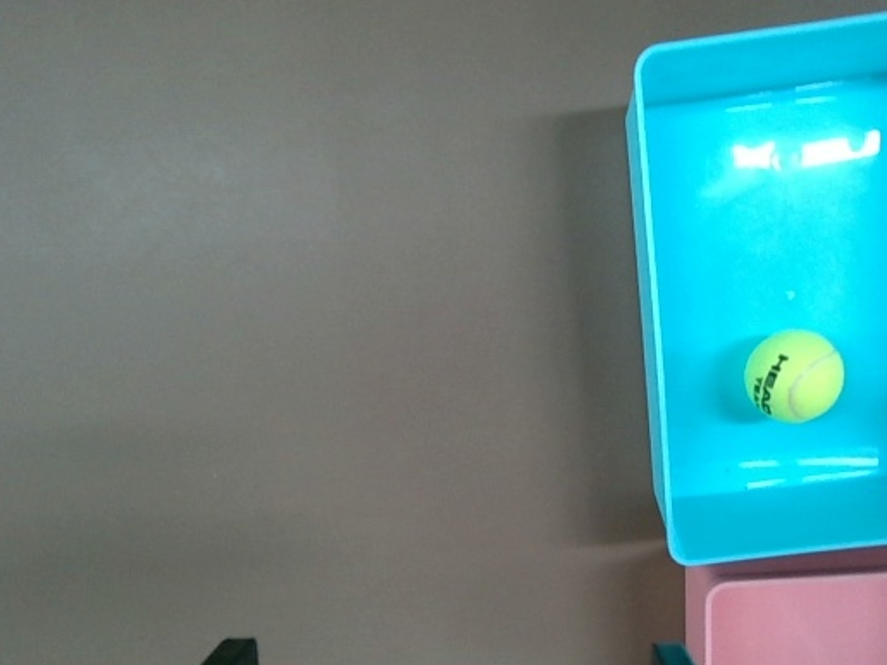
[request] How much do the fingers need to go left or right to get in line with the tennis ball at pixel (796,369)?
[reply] 8.4 in right
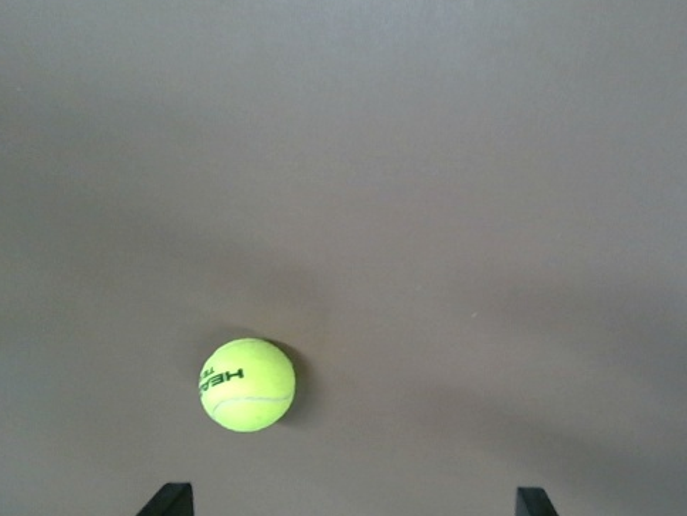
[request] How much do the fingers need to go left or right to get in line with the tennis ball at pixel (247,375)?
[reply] 3.4 in left
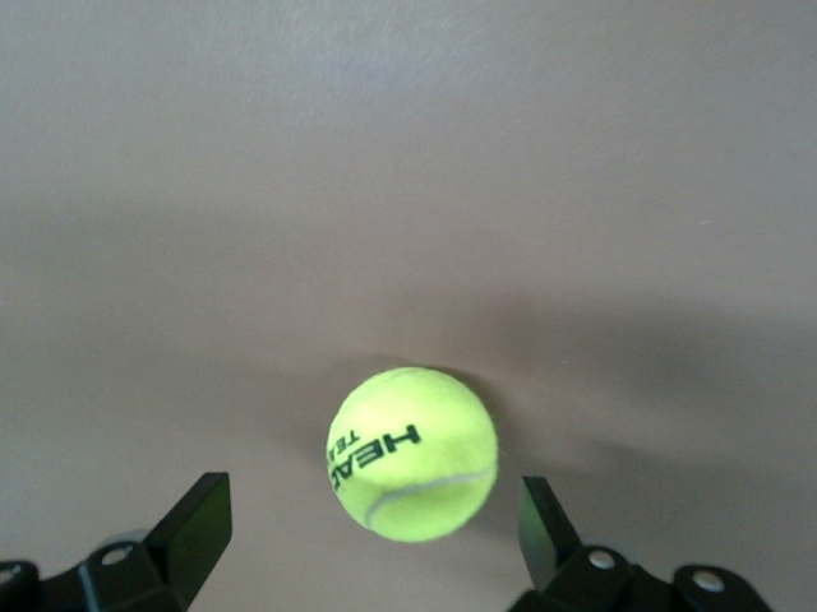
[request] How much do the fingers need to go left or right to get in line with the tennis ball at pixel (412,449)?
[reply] 0.4 in right
